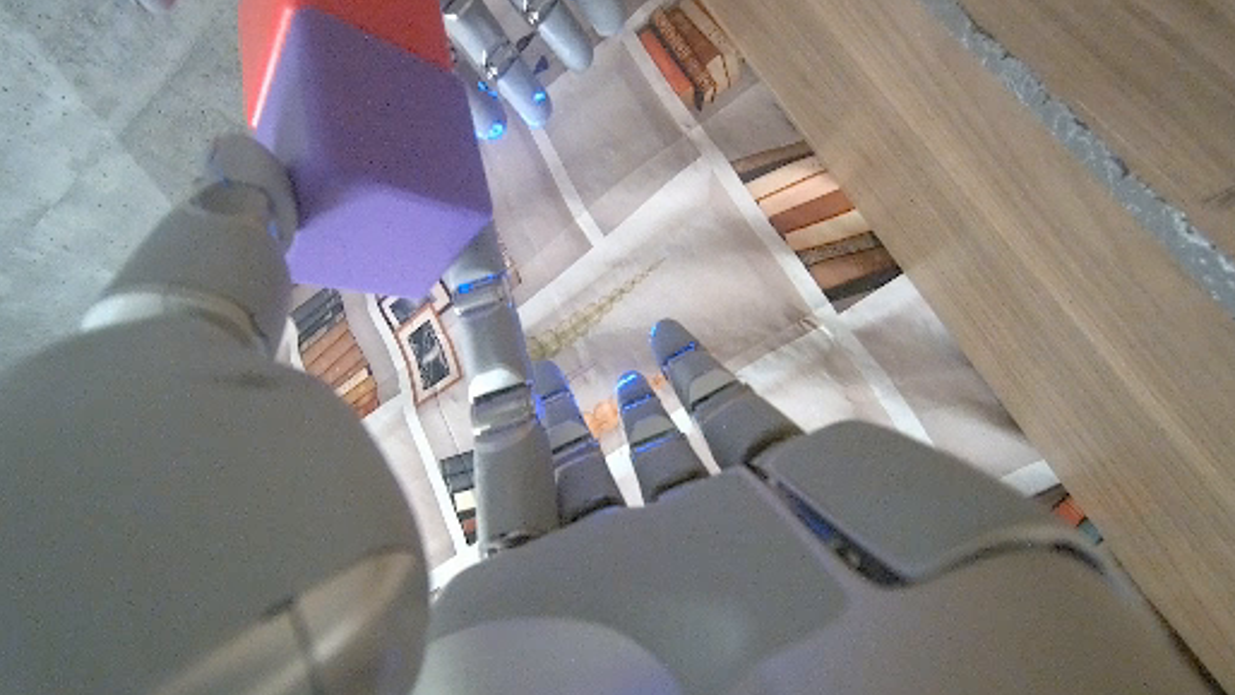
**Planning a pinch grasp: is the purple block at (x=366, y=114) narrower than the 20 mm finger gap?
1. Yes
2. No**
2

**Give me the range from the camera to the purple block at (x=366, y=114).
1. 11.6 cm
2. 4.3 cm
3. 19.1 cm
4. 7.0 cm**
1

